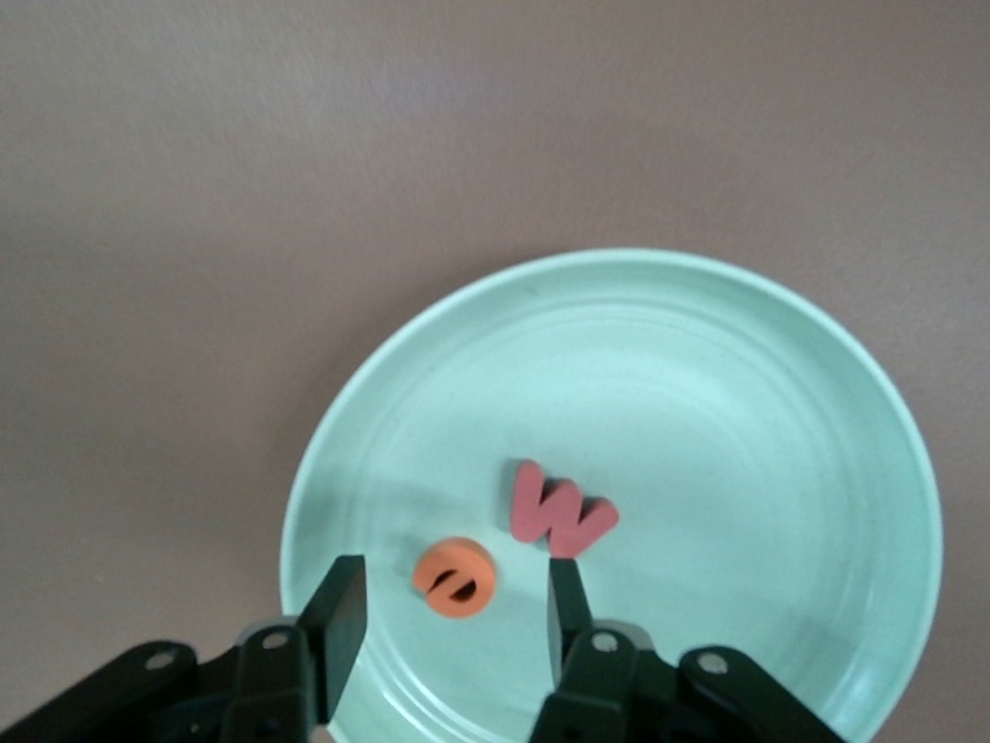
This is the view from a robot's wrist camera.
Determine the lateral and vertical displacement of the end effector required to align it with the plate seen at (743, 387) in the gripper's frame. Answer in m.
right by 0.089, then up by 0.052

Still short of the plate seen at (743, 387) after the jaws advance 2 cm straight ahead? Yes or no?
yes

